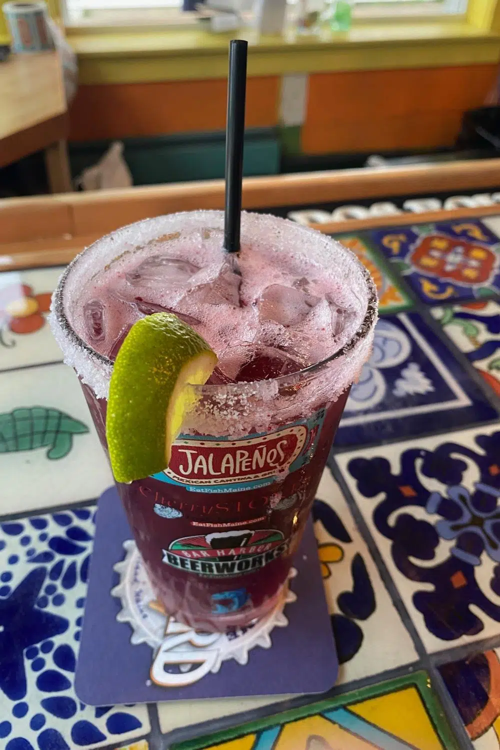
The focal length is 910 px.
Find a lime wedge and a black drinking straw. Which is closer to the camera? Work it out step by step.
Lime wedge: pixel (152, 392), depth ≈ 23.7 cm
Black drinking straw: pixel (235, 144), depth ≈ 28.6 cm
Depths: 23.7 < 28.6
Answer: lime wedge
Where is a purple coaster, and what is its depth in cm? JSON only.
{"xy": [232, 679], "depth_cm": 32.8}
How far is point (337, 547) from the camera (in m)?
0.374
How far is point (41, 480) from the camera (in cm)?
39.7
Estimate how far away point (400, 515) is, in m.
0.389
